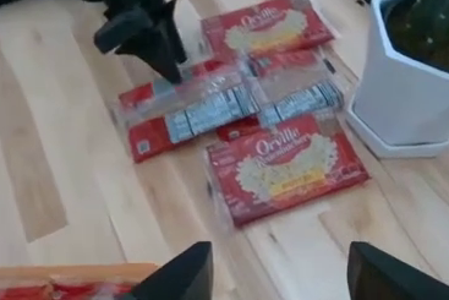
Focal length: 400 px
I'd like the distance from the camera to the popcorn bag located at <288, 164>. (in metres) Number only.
0.44
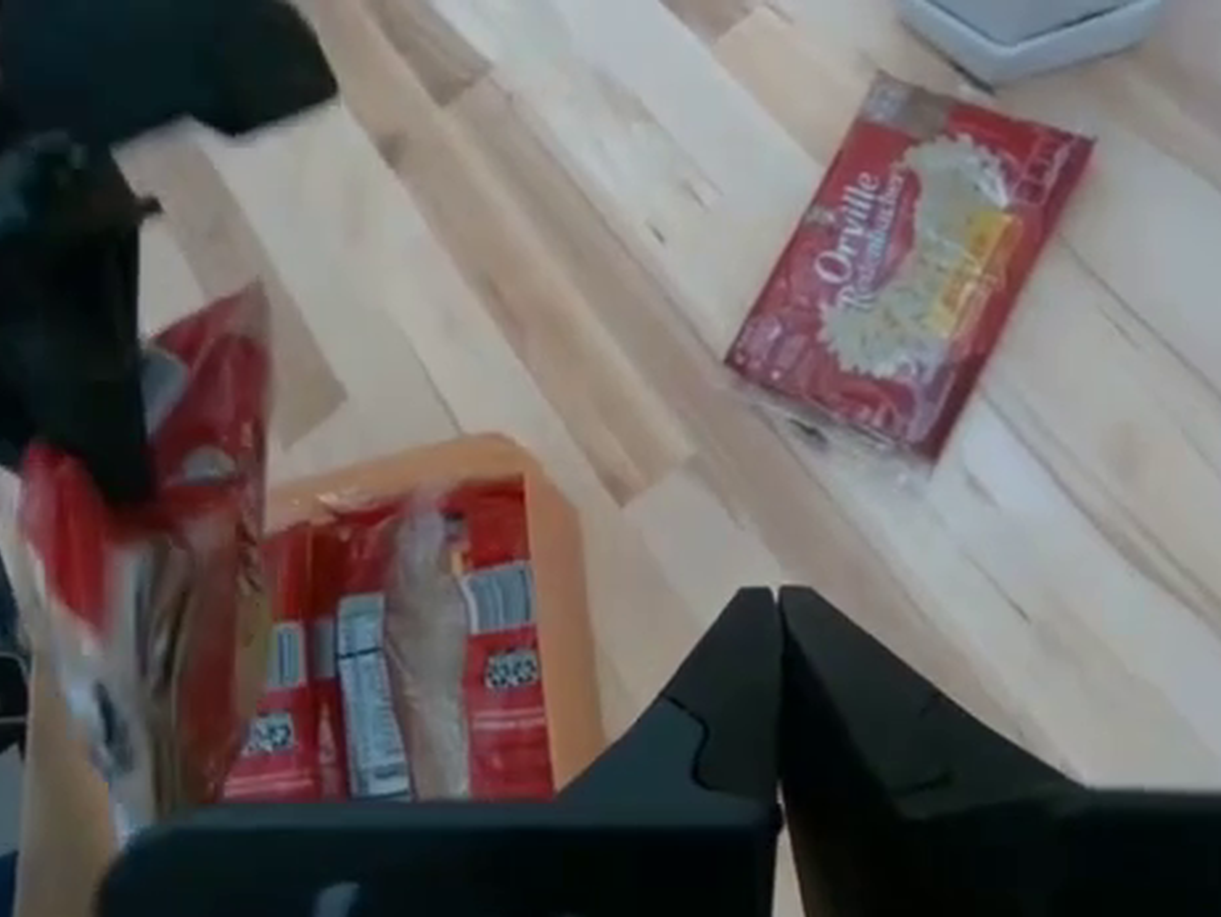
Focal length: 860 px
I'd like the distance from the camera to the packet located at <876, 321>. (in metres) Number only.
0.37
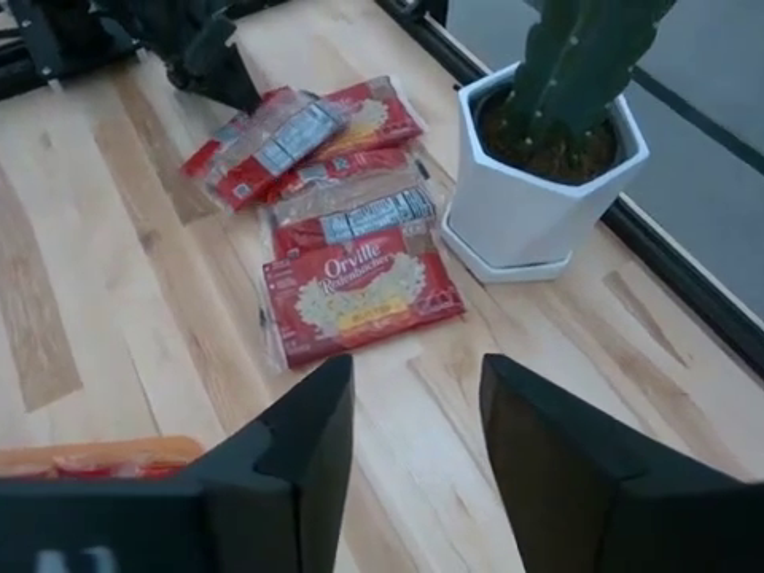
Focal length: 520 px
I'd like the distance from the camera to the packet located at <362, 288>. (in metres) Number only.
0.45
